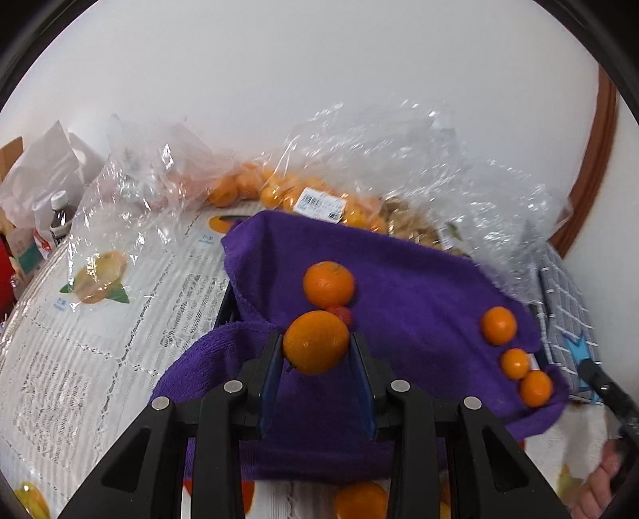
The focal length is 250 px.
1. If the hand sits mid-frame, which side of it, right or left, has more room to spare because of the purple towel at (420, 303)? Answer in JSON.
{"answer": "left"}
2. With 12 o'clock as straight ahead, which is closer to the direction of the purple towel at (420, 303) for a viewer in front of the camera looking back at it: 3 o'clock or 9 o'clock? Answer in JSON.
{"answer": "9 o'clock"}
